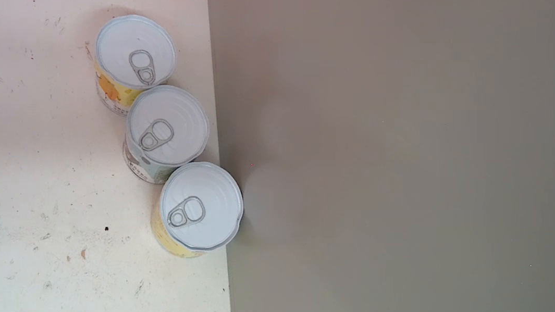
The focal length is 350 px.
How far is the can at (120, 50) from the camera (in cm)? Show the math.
Real size ≈ 7.0 cm
Opposite edges: (102, 28), (151, 86)
Size in pixels = √((151 − 102)² + (86 − 28)²) = 76 px
Depth = focal length × real size / size in pixels = 350 × 7.0 / 76 = 32.2 cm
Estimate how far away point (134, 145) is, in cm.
30.6
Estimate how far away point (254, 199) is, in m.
0.299
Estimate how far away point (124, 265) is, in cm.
32.6
